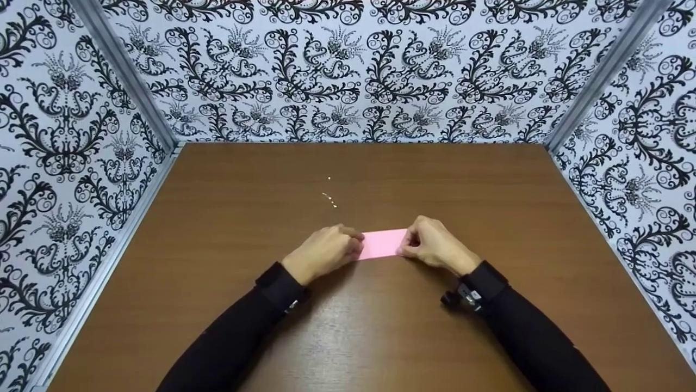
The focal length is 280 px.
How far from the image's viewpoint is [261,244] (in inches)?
27.82

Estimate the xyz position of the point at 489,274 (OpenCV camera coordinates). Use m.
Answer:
(0.245, 0.139, 0.486)

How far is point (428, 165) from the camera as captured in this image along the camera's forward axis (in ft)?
2.751

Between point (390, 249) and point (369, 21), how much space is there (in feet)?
1.658

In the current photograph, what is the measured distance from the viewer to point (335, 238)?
21.11 inches

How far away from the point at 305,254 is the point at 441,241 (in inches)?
10.12

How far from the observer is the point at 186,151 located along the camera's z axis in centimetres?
84.6

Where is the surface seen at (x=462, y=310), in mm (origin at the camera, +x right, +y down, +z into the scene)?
(216, 217, 527)

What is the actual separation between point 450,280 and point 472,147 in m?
0.480

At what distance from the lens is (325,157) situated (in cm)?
85.8

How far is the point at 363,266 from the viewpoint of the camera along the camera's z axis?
610mm

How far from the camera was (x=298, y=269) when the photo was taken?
48.8 cm

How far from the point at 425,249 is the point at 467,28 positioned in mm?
503

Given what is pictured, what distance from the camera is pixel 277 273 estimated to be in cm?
48.6

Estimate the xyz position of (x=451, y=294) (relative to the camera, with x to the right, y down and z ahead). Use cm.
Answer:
(20.1, 19.2, 54.0)

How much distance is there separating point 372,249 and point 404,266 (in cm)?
7.7

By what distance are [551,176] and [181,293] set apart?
3.295 ft

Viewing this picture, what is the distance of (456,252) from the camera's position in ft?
1.710
